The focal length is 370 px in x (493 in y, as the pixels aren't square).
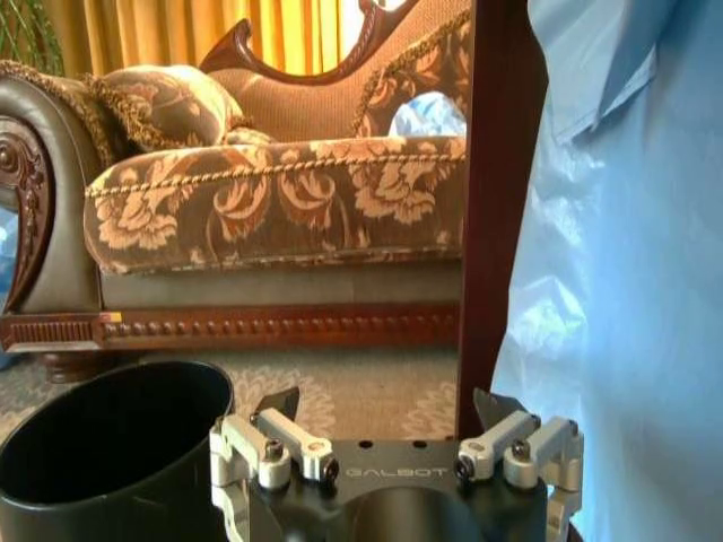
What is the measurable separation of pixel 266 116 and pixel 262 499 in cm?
167.9

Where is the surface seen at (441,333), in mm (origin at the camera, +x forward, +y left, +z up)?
(985, -204, -111)

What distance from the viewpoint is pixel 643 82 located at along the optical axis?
0.642ft

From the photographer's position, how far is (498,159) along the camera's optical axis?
0.57 m

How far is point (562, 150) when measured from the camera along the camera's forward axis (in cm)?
25.2

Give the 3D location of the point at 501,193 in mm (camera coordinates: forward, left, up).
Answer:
(575, -213, 100)

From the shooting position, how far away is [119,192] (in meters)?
0.85

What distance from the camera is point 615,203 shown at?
8.73 inches

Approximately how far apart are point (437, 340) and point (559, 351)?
2.381 ft

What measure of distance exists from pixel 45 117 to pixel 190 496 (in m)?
0.92

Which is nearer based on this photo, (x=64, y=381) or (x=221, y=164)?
(x=221, y=164)

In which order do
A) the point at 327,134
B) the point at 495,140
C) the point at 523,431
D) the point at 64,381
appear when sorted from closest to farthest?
1. the point at 523,431
2. the point at 495,140
3. the point at 64,381
4. the point at 327,134

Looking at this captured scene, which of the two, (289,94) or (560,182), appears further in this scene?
(289,94)

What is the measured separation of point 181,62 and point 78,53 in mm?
606

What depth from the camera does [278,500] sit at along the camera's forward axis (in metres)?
0.12

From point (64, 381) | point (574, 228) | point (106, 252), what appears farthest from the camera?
point (64, 381)

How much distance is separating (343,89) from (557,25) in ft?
5.14

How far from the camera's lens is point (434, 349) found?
3.680 feet

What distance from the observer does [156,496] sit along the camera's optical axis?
32.0cm

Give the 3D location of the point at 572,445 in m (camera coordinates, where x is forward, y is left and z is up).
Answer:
(0.151, -0.086, -0.052)

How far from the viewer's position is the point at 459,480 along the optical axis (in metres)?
0.13

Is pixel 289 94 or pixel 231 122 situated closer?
pixel 231 122

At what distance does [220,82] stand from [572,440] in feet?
6.08
